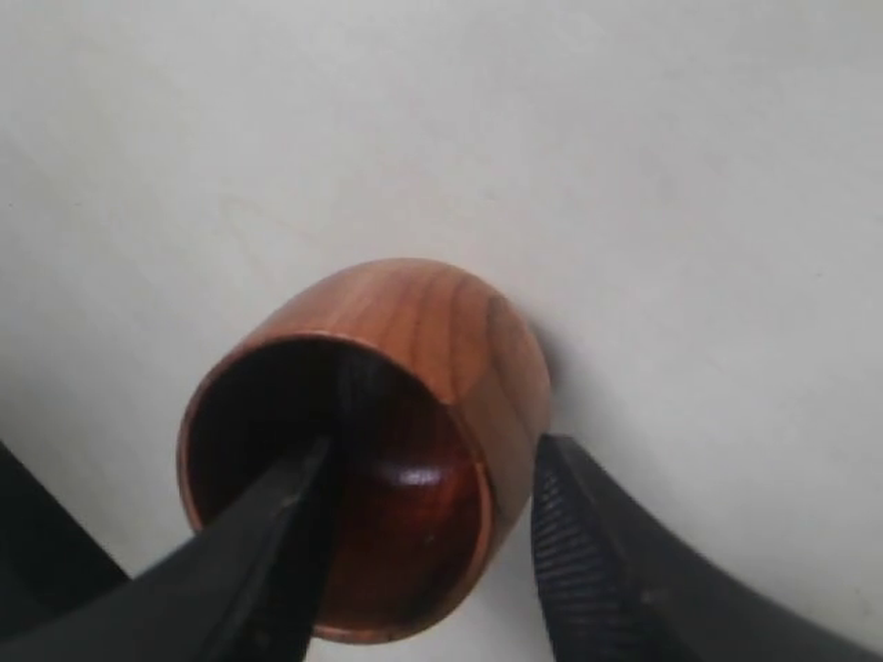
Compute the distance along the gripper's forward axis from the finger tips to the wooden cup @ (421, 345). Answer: 1.2 cm.
